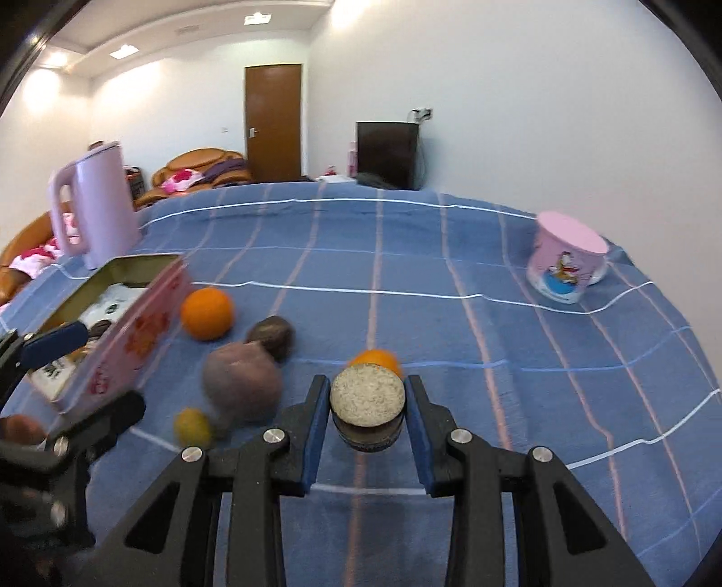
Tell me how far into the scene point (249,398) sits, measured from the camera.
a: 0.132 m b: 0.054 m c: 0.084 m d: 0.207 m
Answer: a: 0.132 m
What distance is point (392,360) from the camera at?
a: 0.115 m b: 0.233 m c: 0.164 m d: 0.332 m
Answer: c: 0.164 m
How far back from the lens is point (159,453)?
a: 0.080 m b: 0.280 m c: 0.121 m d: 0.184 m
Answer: c: 0.121 m
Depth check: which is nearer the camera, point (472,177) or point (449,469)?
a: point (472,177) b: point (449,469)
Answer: b: point (449,469)
